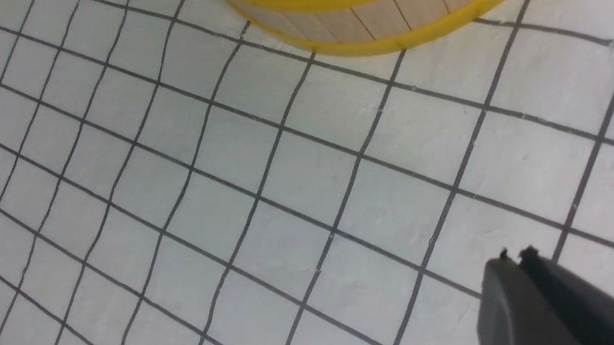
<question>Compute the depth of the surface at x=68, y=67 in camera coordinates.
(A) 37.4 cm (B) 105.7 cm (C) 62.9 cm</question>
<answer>A</answer>
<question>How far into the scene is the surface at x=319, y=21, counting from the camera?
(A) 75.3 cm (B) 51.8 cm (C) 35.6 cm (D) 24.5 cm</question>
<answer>D</answer>
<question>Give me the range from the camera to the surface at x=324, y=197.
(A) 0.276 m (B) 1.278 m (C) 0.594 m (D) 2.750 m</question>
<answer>A</answer>
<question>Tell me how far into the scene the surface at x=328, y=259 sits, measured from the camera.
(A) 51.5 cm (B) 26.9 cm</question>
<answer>B</answer>
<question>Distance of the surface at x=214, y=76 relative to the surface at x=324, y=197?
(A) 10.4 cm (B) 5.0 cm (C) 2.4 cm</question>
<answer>A</answer>
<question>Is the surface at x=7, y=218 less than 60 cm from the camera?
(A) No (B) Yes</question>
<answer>B</answer>
